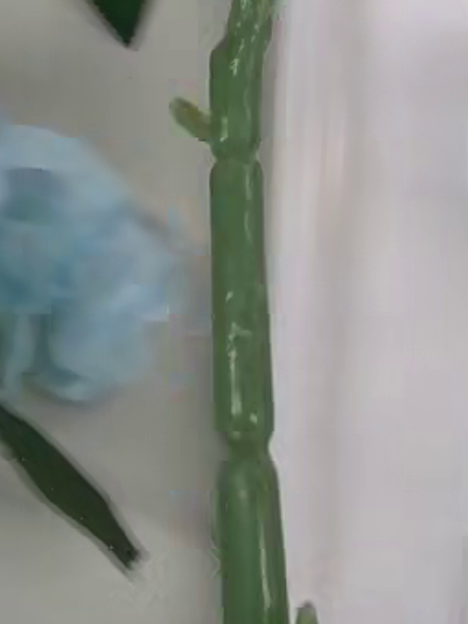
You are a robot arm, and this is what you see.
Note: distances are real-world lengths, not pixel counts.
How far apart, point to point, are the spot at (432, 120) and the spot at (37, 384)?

approx. 16.5cm

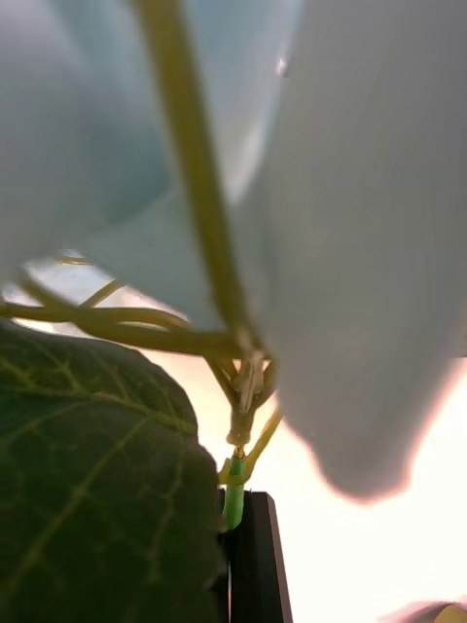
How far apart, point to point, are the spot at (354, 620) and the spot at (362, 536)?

approx. 7.5cm

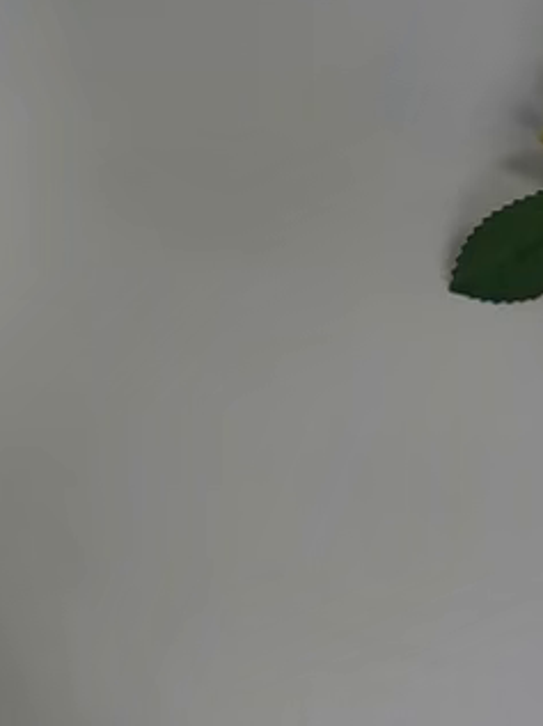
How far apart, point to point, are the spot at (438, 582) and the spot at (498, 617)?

approx. 1.9cm

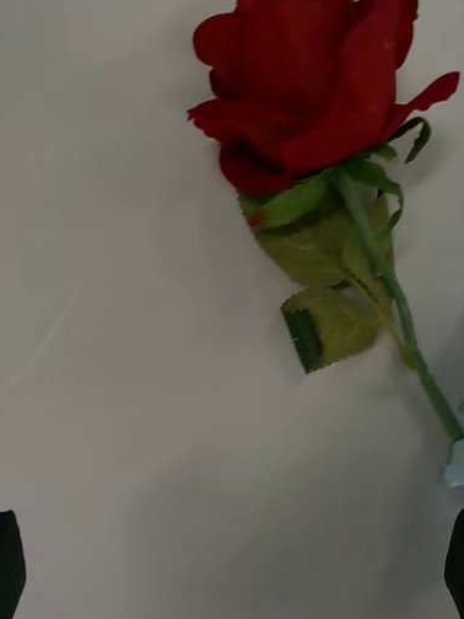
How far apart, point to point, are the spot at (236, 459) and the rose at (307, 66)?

approx. 14.2cm

